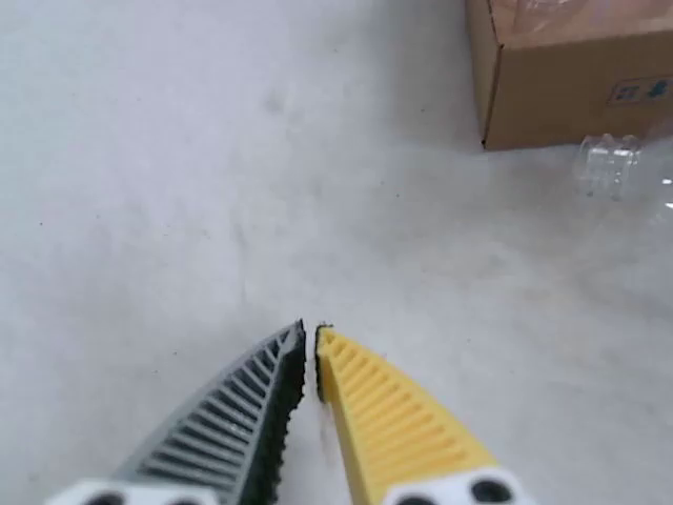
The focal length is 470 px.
Q: Straight-line distance, the surface at [478, 28] to the surface at [188, 82], in m? Tell me briefly.
A: Best guess: 0.133 meters.
Q: i need the depth for the surface at [388, 349]
[m] Tell me briefly.
A: It's 0.162 meters away.
Q: What's the distance to the surface at [359, 458] from the camera position, in m? Tell me briefly.
A: About 0.086 meters.
